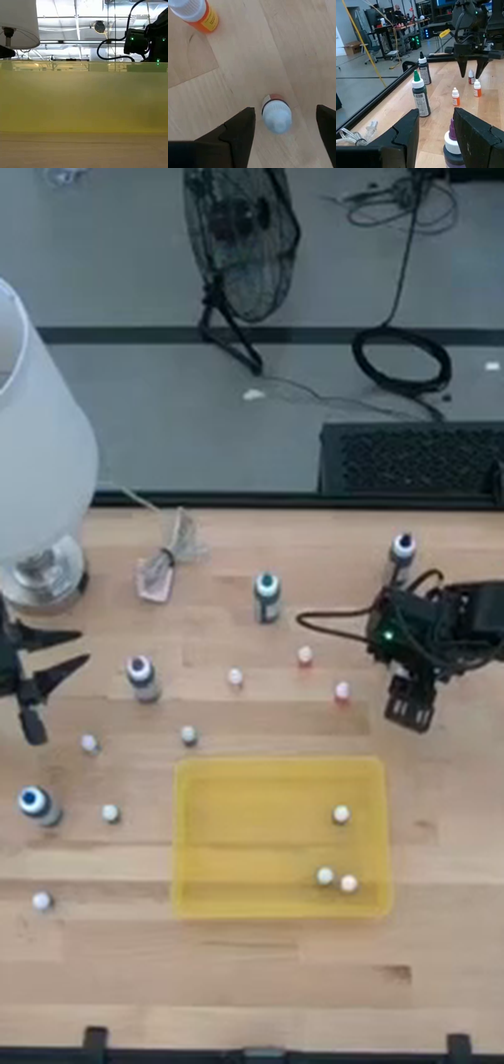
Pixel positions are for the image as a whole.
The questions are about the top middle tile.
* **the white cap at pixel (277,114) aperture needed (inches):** 0.6
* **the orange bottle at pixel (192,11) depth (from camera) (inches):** 3.0
